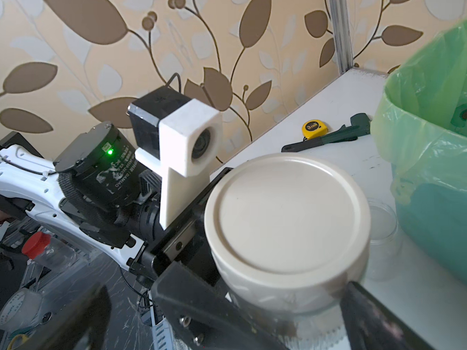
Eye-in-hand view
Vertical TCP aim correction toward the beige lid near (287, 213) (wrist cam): up
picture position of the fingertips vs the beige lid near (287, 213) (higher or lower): lower
